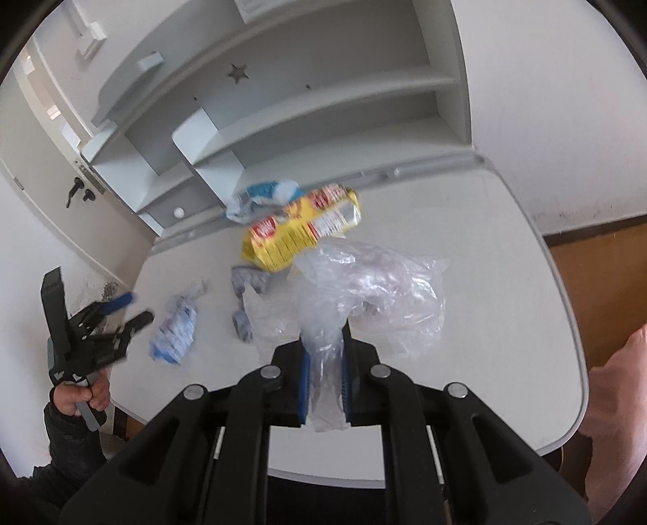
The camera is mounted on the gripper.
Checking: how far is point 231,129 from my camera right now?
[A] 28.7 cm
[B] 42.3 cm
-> [B]
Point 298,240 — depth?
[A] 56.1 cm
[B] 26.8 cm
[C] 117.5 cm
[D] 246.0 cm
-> [B]
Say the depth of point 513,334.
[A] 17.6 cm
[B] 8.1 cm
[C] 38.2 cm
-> [A]
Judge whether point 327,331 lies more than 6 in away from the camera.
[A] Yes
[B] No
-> [B]
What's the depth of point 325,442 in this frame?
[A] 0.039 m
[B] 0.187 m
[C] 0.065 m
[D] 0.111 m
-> [B]
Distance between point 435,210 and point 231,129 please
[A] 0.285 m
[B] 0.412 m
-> [B]
